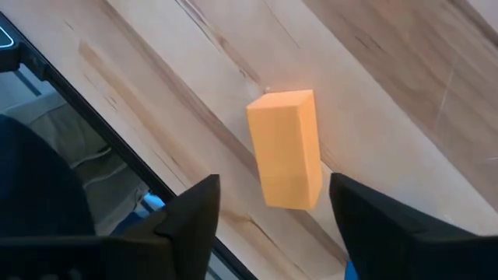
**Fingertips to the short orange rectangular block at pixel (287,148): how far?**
about 26 millimeters

